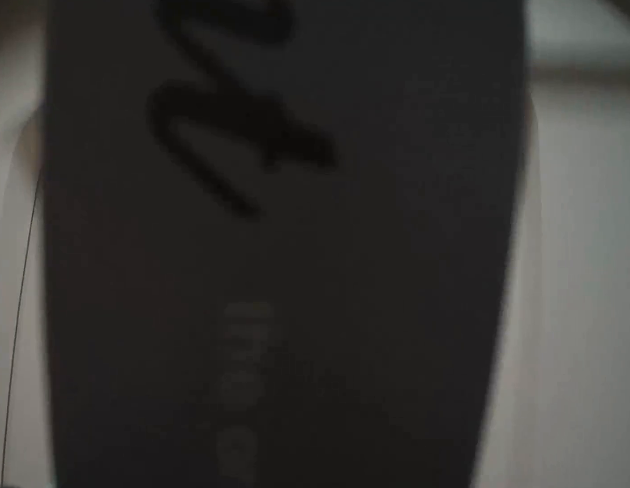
Pixel (602,199) or pixel (347,428): which one is farther away from the camera? -> Pixel (602,199).
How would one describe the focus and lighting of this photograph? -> The photograph is blurry and dimly lit.
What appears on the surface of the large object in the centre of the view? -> Black script and faint lettering
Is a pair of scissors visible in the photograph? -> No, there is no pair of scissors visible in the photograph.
